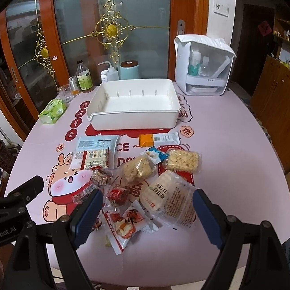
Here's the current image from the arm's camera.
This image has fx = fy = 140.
Tell me the distance between the white cracker pack at (169, 196) and the red-and-white packet at (125, 225). Tell me briefly.
Answer:
About 11.9 centimeters apart.
Figure out whether the surface at (54, 174) or the red-and-white packet at (125, 225) is nearer the camera. Answer in a sentence.
Answer:
I'd say the red-and-white packet at (125, 225).
Are the camera and the surface at (57, 54) less than 100 centimeters apart? (Y/N)
Answer:
Y
Which of the surface at (170, 208) or the surface at (207, 48) is the shorter distance from the camera? Tell me briefly.
Answer:
Going with the surface at (170, 208).
Estimate depth: the white cracker pack at (169, 196). Tell me briefly.
Answer:
28.6 centimeters, roughly.
